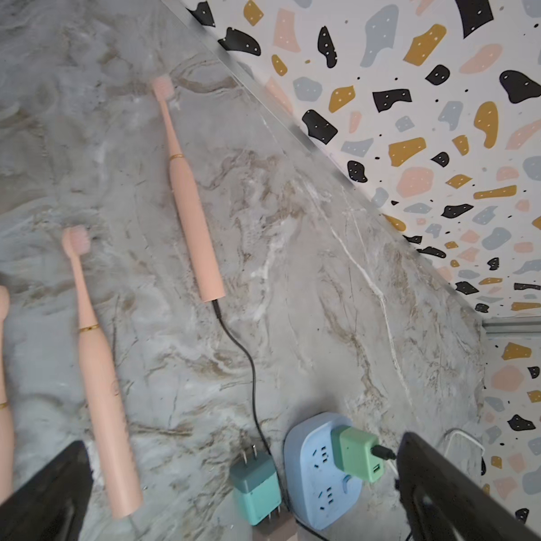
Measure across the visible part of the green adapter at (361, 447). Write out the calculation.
Actual span ≈ 4.8 cm
Edges: (350, 475), (368, 432)
Span in the image = √((368 − 350)² + (475 − 432)²) = 47 px
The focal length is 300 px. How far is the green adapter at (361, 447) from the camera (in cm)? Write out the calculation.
Depth = focal length × actual span ÷ span in the image = 300 × 4.8 ÷ 47 = 30.6 cm
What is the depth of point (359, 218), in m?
0.482
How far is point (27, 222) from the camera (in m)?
0.234
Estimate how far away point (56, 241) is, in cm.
24.3
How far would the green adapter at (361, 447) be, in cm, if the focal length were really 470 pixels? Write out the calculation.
Depth = focal length × actual span ÷ span in the image = 470 × 4.8 ÷ 47 = 48.0 cm
